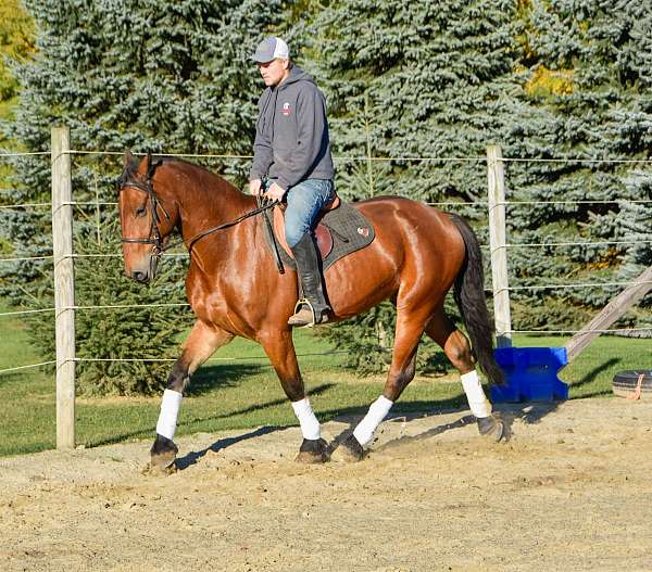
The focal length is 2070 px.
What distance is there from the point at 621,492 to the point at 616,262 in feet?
103

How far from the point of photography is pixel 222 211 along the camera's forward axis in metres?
14.3

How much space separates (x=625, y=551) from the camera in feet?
32.0

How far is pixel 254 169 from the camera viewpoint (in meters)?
14.9

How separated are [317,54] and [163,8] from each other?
9673 mm

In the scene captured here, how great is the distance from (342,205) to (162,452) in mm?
2320

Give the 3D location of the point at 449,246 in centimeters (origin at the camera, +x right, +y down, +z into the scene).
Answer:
(95, -30, 1587)

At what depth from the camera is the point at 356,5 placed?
46.6 m

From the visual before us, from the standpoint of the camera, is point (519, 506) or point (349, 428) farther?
point (349, 428)

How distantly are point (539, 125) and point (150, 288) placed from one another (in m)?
17.8

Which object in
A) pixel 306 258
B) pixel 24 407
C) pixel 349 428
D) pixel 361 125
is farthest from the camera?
pixel 361 125

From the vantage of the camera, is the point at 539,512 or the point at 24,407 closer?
the point at 539,512

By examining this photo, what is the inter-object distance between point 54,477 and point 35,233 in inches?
1144

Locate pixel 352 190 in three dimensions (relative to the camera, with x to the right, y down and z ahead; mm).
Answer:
(491, -1762, 38148)

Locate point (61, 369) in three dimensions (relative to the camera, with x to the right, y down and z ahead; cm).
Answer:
(-213, 67, 1663)

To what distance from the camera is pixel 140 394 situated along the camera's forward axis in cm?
2440

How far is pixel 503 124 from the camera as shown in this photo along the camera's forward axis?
44.3 meters

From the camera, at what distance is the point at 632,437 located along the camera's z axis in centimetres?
1601

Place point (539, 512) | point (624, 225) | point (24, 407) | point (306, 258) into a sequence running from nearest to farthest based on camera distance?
1. point (539, 512)
2. point (306, 258)
3. point (24, 407)
4. point (624, 225)

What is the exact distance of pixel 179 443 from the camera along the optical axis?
16.4 metres

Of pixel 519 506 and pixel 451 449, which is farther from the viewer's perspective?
pixel 451 449

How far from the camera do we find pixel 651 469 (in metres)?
13.8

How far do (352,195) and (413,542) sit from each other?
81.6ft
